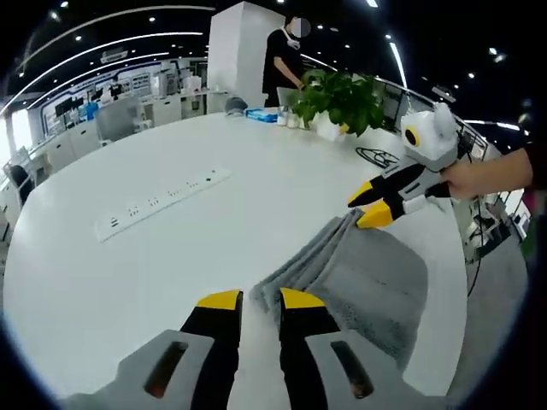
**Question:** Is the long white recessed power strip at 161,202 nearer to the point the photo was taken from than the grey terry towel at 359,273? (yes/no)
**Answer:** No

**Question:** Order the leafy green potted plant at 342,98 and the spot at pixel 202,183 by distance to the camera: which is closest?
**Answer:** The spot at pixel 202,183

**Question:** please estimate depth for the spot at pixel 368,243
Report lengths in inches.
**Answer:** 8.1 in

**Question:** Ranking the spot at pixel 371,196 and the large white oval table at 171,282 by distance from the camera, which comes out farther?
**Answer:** The spot at pixel 371,196

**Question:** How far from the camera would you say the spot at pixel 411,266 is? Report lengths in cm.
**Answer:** 17.6 cm

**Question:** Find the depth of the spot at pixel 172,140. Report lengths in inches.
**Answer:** 20.3 in

